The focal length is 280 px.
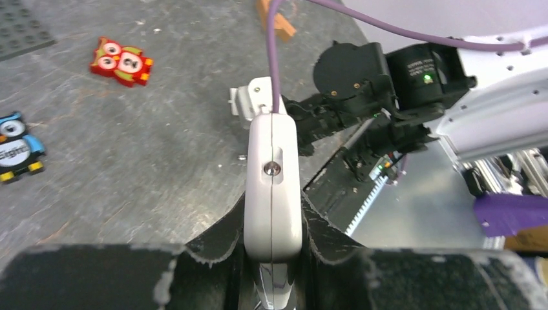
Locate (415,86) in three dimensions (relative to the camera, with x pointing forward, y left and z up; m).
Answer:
(0.283, -0.141, 0.070)

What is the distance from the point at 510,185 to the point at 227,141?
101.6 centimetres

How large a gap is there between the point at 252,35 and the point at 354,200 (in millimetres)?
381

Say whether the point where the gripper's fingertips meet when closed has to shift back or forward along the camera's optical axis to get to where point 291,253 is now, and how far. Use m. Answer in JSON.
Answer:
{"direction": "back", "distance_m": 0.068}

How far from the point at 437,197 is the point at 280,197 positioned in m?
0.772

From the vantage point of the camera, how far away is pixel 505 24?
59.8cm

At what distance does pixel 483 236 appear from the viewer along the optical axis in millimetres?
797

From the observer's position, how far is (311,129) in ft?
1.137

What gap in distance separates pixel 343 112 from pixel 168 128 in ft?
0.821

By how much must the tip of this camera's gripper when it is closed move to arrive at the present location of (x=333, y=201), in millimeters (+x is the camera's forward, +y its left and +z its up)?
(381, -106, -69)

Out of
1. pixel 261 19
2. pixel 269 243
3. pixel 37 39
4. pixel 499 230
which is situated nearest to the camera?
pixel 269 243

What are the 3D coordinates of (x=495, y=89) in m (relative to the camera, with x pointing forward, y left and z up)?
(0.294, -0.231, 0.070)

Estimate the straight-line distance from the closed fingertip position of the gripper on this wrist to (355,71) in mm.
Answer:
165

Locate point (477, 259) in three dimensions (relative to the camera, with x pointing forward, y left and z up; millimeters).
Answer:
(35, -25, -13)

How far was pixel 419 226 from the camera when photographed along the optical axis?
65.3 centimetres

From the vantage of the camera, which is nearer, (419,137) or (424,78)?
(424,78)

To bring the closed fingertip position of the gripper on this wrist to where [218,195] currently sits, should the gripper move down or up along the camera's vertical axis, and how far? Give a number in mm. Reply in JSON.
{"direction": "down", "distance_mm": 41}

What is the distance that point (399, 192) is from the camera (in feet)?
2.118

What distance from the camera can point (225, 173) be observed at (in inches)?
17.02

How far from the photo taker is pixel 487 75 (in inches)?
10.82

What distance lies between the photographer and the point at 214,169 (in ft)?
1.393

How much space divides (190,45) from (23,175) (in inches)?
11.36

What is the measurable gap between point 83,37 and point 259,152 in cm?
41.3

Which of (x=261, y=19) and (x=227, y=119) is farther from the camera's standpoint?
(x=261, y=19)

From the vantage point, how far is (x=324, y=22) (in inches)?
26.09

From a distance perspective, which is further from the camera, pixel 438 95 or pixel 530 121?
pixel 530 121

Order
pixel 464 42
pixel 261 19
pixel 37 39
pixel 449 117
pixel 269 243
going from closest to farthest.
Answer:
pixel 269 243
pixel 464 42
pixel 37 39
pixel 449 117
pixel 261 19
